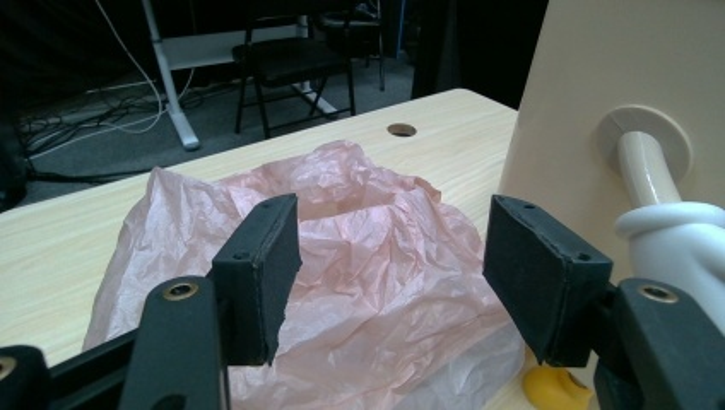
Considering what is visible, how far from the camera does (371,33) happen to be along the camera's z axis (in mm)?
2400

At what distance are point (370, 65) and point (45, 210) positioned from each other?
2511 millimetres

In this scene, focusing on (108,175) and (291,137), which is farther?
(108,175)

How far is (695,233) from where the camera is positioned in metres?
0.106

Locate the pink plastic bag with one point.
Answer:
[359,257]

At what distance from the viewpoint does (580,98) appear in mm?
160

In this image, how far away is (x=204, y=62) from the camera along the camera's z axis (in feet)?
6.203

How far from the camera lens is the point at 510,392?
0.293 meters

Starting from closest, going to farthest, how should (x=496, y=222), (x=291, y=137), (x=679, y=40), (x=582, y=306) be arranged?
1. (x=582, y=306)
2. (x=496, y=222)
3. (x=679, y=40)
4. (x=291, y=137)

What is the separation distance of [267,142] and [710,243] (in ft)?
1.783

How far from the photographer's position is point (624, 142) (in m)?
0.143

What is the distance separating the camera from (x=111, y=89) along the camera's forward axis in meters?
1.967

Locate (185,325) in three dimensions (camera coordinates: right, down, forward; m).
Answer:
(-0.028, 0.019, 0.058)

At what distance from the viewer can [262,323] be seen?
0.073 m

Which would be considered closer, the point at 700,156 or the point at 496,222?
the point at 496,222

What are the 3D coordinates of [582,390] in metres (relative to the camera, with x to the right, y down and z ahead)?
(0.162, 0.137, 0.271)

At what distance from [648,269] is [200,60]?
2125 millimetres

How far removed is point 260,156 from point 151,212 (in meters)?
0.372
